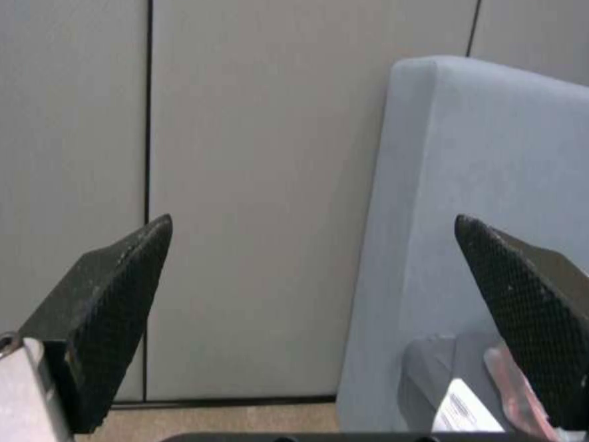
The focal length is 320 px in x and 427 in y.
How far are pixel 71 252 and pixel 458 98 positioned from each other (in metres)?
0.655

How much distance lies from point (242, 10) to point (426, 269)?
0.415 metres

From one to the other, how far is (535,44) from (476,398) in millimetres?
555

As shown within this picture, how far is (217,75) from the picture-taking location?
1.708 ft

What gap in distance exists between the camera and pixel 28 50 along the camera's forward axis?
45.6 cm

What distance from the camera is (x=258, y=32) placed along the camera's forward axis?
1.689 feet

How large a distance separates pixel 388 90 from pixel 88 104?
499 millimetres

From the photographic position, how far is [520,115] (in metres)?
0.481

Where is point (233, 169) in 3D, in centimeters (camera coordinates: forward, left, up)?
(57.4, 10.7, 6.9)

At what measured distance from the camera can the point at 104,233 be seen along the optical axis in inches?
22.04

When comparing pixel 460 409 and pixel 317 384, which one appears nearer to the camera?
pixel 460 409

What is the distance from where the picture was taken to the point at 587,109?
50.5 cm

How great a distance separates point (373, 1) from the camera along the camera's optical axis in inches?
21.18

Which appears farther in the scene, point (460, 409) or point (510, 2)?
point (510, 2)

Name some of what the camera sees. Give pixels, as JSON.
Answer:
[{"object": "blue-grey sofa", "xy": [485, 212]}]

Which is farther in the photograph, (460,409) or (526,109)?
(526,109)

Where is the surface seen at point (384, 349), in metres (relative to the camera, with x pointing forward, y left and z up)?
(0.536, -0.147, -0.157)

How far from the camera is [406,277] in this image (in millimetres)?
501
